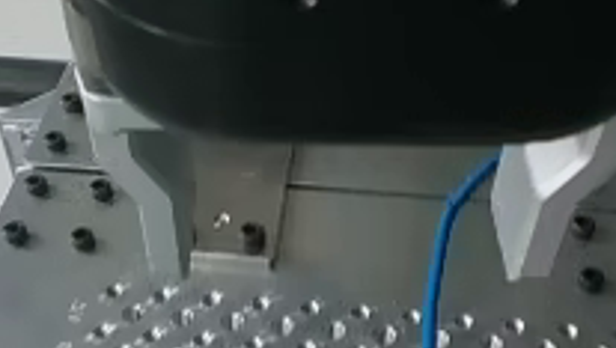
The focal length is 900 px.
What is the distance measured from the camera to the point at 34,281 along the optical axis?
1.202 ft

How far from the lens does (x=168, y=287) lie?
0.36m

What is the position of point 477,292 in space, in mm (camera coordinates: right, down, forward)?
(68, 48, 365)

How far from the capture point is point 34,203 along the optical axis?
15.73 inches

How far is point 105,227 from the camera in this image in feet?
1.28

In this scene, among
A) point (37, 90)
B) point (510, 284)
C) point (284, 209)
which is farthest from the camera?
point (37, 90)

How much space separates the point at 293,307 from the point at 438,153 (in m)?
0.12

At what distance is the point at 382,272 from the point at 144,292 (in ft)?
0.32

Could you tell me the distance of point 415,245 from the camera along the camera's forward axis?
385 millimetres

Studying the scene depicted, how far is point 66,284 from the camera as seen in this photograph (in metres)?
0.37

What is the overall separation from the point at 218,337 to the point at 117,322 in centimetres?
4.1

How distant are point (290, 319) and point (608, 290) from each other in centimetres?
12.9

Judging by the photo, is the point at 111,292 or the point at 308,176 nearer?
the point at 111,292

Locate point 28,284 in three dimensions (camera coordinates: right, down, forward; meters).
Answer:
(-0.114, 0.045, 0.365)

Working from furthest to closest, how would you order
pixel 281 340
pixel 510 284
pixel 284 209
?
pixel 284 209
pixel 510 284
pixel 281 340

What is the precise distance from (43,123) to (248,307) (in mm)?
155

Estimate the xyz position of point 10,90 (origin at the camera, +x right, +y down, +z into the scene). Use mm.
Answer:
(-171, -48, 517)

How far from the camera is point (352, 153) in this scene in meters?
0.43

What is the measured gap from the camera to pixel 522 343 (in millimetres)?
347

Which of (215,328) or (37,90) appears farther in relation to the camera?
(37,90)

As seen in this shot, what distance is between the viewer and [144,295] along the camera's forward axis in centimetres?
36.2

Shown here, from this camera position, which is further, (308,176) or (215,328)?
(308,176)
